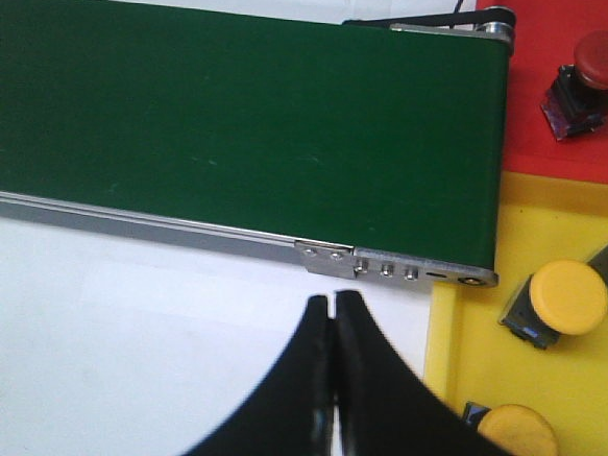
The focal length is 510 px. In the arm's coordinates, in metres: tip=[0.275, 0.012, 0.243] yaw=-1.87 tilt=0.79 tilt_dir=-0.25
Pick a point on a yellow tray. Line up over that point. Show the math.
Yellow tray: at (599, 383)
Spot straight below the gripper: (363, 397)
Offset right in the picture ≈ 0.143 m
Offset up in the picture ≈ 0.005 m
Picture right, in the arm's axes = (cos(yaw), sin(yaw)) = (cos(-1.87), sin(-1.87)) = (-0.295, -0.956)
Picture up, in the arm's axes = (-sin(yaw), cos(yaw)) = (0.956, -0.295)
Move = offset right × picture right + offset up × picture up = 0.143 × (-0.295, -0.956) + 0.005 × (0.956, -0.295) = (-0.037, -0.138) m
Target = tip + move = (0.275, 0.012) + (-0.037, -0.138) = (0.238, -0.126) m
Length of the move = √((-0.037)² + (-0.138)²) = 0.143 m
Lined up already (within 0.02 m)? 0.143 ≥ 0.02, so no
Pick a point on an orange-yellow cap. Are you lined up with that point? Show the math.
Orange-yellow cap: at (511, 425)
Spot straight below the gripper: (363, 397)
Offset right in the picture ≈ 0.070 m
Offset up in the picture ≈ -0.018 m
Picture right, in the arm's axes = (cos(yaw), sin(yaw)) = (cos(-1.87), sin(-1.87)) = (-0.295, -0.956)
Picture up, in the arm's axes = (-sin(yaw), cos(yaw)) = (0.956, -0.295)
Move = offset right × picture right + offset up × picture up = 0.070 × (-0.295, -0.956) + (-0.018) × (0.956, -0.295) = (-0.038, -0.062) m
Target = tip + move = (0.275, 0.012) + (-0.038, -0.062) = (0.237, -0.050) m
Length of the move = √((-0.038)² + (-0.062)²) = 0.073 m
Lined up (within 0.02 m)? 0.073 ≥ 0.02, so no
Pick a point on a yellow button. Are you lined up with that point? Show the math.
Yellow button: at (568, 294)
Spot straight below the gripper: (363, 397)
Offset right in the picture ≈ 0.108 m
Offset up in the picture ≈ 0.042 m
Picture right, in the arm's axes = (cos(yaw), sin(yaw)) = (cos(-1.87), sin(-1.87)) = (-0.295, -0.956)
Picture up, in the arm's axes = (-sin(yaw), cos(yaw)) = (0.956, -0.295)
Move = offset right × picture right + offset up × picture up = 0.108 × (-0.295, -0.956) + 0.042 × (0.956, -0.295) = (0.008, -0.116) m
Target = tip + move = (0.275, 0.012) + (0.008, -0.116) = (0.283, -0.104) m
Length of the move = √(0.008² + (-0.116)²) = 0.116 m
Lined up (within 0.02 m)? 0.116 ≥ 0.02, so no
